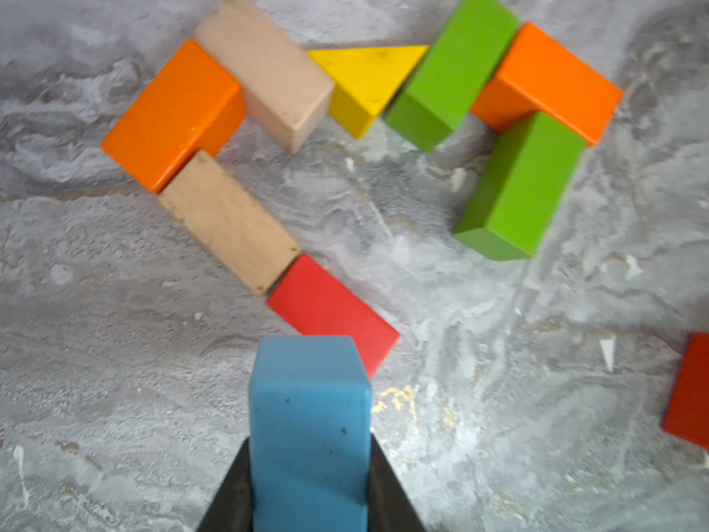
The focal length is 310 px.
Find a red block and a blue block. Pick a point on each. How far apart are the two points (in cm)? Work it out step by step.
Red block: pixel (312, 301), depth ≈ 13.7 cm
Blue block: pixel (309, 381), depth ≈ 7.1 cm
Difference in the image plane ≈ 1.1 cm
Depth difference = 13.7 − 7.1 = 6.6 cm
Straight-line distance = √(difference in the image plane² + depth difference²) = √(1.1² + 6.6²) = 6.7 cm
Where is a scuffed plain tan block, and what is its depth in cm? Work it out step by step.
Position in the image: (205, 199)
Edge pixels: (178, 173), (281, 273)
Size in pixels = √((281 − 178)² + (273 − 173)²) = 144 px
True size ≈ 5.9 cm
Depth = focal length × true size / size in pixels = 310 × 5.9 / 144 = 12.7 cm
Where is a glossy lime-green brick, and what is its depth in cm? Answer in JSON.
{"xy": [535, 155], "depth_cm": 14.5}
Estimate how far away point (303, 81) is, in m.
0.135
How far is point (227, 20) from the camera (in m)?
0.132
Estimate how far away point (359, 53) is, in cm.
13.8
